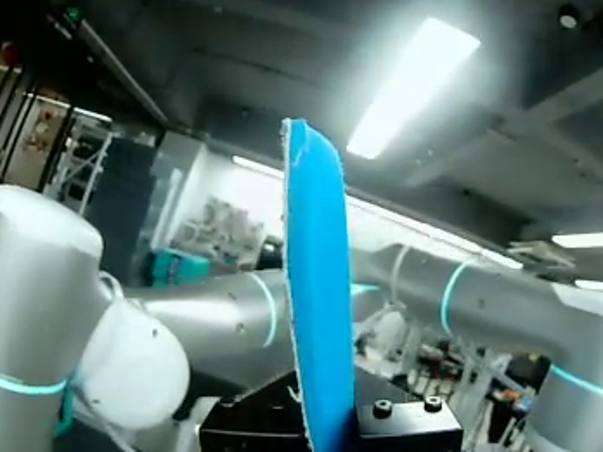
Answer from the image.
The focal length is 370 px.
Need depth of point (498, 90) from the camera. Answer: approx. 2264 mm
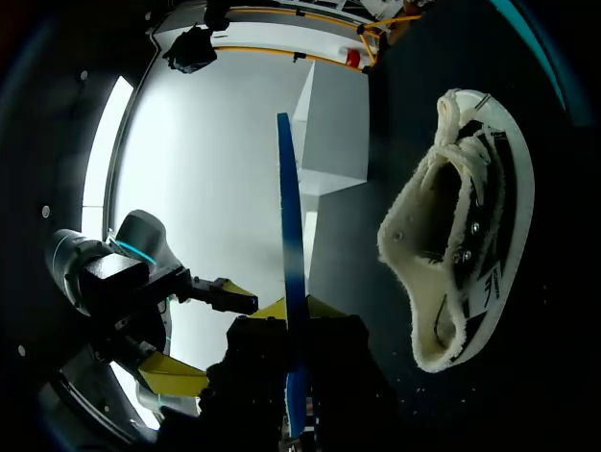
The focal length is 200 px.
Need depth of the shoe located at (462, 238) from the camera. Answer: approx. 86 mm
